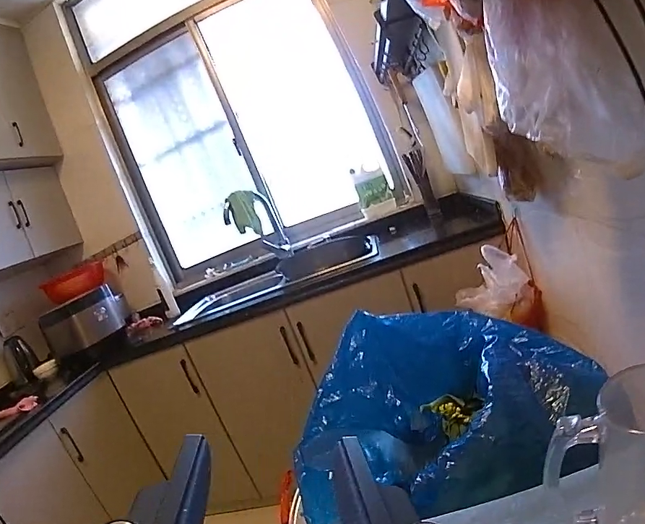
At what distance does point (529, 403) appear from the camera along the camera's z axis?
469 millimetres

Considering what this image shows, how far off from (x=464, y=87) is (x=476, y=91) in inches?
1.08

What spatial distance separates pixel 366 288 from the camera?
51.27 inches

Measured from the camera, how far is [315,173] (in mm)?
1892

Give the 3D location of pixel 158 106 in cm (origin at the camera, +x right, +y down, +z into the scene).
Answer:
(-75.5, -77.0, 194.0)

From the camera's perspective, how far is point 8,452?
902 millimetres

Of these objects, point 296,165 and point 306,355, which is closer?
point 306,355

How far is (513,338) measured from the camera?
1.944ft

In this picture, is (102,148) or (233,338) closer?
(233,338)

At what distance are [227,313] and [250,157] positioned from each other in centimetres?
81.0

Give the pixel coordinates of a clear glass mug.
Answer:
[638,468]

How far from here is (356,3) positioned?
164.1 cm

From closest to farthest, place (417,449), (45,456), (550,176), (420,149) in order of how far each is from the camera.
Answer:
(417,449), (550,176), (45,456), (420,149)

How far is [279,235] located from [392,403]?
1.16m

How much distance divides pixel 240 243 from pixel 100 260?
69.2cm

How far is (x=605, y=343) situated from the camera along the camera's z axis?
68.5cm

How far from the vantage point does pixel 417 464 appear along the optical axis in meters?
0.62

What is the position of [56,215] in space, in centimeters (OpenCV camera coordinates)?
(-121.9, -25.7, 179.8)
